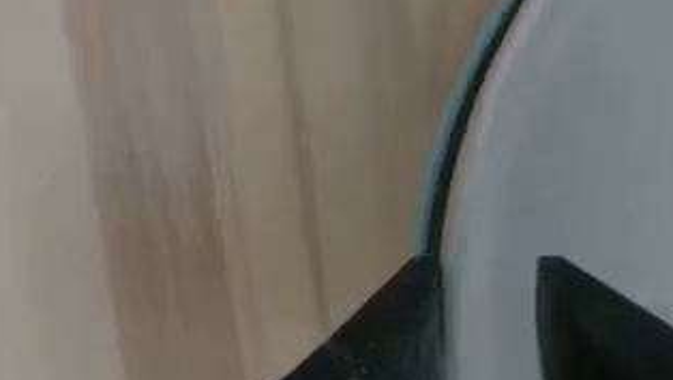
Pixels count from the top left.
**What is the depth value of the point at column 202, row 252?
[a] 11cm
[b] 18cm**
[b]

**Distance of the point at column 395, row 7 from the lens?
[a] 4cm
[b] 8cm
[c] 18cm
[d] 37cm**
[c]

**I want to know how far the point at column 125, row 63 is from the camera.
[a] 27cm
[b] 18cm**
[b]

